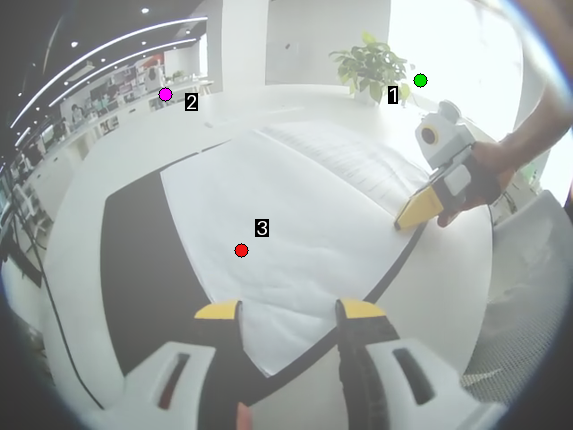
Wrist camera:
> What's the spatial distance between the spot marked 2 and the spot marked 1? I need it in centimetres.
300.6cm
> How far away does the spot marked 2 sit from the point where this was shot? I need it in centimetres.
149.4cm
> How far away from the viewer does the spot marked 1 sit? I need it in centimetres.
139.4cm
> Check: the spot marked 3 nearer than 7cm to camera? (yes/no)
no
